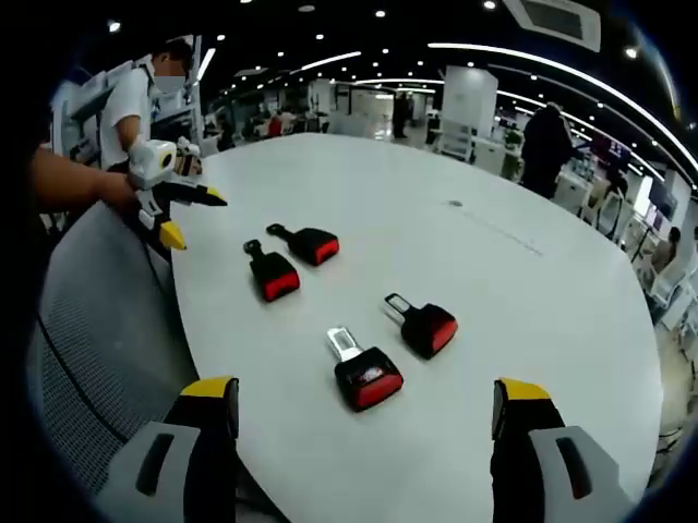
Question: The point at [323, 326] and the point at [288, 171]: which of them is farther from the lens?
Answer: The point at [288, 171]

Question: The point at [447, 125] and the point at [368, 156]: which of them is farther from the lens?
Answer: The point at [447, 125]

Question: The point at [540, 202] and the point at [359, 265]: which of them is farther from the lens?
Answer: The point at [540, 202]

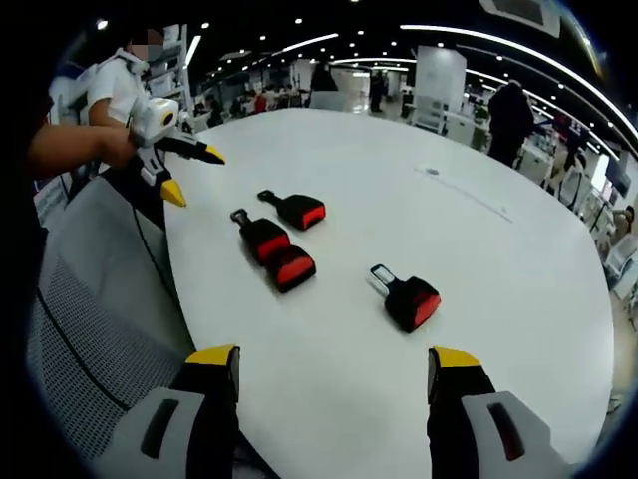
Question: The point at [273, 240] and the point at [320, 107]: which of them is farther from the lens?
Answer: The point at [320, 107]

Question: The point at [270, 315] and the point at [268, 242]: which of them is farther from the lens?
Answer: The point at [268, 242]

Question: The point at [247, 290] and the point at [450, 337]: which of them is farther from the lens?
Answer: The point at [247, 290]

